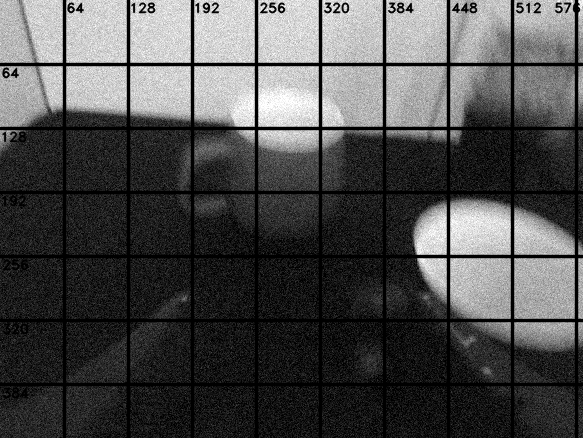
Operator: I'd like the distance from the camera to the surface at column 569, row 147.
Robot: About 38.7 centimeters
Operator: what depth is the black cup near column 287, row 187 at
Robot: About 29.3 centimeters
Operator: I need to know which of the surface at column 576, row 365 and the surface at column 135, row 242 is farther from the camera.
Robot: The surface at column 135, row 242
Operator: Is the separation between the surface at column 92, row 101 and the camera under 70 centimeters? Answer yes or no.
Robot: Yes
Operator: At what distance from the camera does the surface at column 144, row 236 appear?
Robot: About 30.5 centimeters
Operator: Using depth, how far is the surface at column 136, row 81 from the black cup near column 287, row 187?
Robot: About 23.4 centimeters
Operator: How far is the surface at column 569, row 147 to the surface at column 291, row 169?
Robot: About 26.1 centimeters
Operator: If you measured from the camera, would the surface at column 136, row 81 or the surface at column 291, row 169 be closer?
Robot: The surface at column 291, row 169
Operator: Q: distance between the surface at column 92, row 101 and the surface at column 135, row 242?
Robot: About 21.9 centimeters
